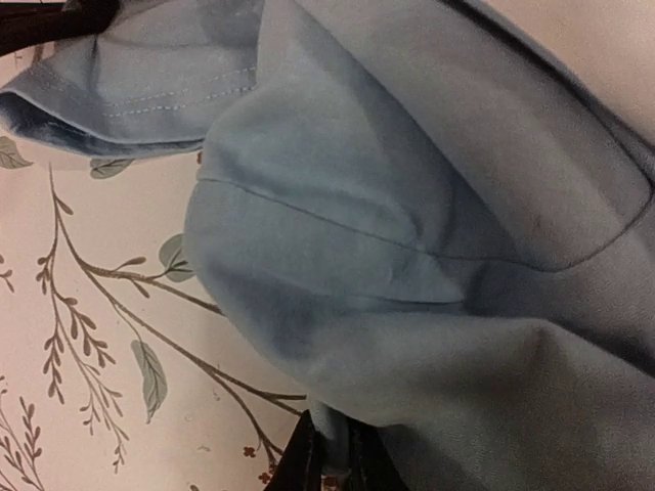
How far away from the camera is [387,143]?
0.344 ft

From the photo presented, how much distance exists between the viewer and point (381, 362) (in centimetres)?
8.8

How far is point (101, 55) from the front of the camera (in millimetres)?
102

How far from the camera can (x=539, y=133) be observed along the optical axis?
0.334ft

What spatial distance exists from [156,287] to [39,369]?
60 millimetres

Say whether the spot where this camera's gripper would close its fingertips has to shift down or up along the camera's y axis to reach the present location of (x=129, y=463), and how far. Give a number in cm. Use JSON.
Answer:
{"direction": "down", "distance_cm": 2.2}

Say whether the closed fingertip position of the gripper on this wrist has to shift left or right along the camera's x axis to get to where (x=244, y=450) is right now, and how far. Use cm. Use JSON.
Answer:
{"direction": "left", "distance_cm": 2.7}

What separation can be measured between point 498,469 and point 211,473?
0.304ft

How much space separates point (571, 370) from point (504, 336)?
1.10 inches

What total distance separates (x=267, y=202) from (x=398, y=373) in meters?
0.06

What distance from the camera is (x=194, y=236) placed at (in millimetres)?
96

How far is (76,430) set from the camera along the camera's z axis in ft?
0.28

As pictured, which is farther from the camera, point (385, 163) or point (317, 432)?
point (385, 163)

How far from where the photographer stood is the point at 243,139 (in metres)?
0.10

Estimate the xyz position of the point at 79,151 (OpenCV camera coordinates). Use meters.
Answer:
(-0.088, -0.032, 0.098)

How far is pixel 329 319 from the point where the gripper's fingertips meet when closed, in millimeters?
31

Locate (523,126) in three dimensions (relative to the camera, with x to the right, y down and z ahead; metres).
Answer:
(0.066, -0.040, 0.101)

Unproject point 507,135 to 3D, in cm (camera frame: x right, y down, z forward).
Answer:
(5.8, -3.5, 10.1)

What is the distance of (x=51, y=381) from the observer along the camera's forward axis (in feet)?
0.29

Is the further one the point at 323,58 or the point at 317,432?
the point at 323,58

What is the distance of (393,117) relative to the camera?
0.11 metres

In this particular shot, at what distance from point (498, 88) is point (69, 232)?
155 millimetres

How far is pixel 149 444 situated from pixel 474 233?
0.13 metres

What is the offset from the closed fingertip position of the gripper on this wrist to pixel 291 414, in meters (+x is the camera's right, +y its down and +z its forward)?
(-0.013, -0.001, 0.002)

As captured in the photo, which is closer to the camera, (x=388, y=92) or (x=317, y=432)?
(x=317, y=432)
